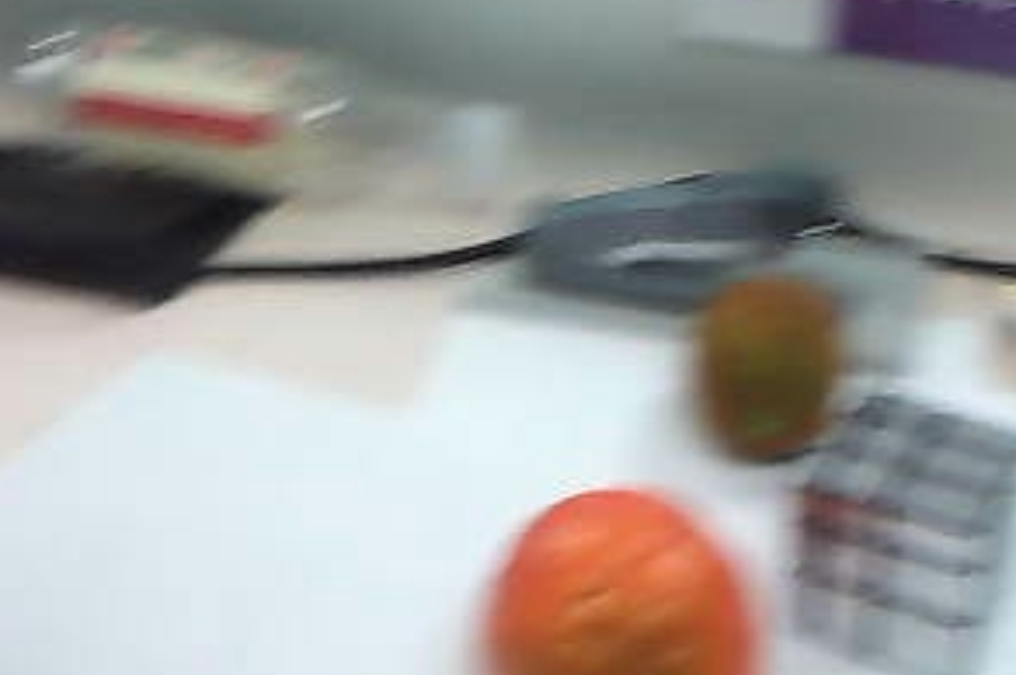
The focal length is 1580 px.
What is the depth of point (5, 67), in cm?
76.7
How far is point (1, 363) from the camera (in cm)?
58.7
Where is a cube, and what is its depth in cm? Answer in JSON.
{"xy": [913, 488], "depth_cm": 45.0}
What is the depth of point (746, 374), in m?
0.531
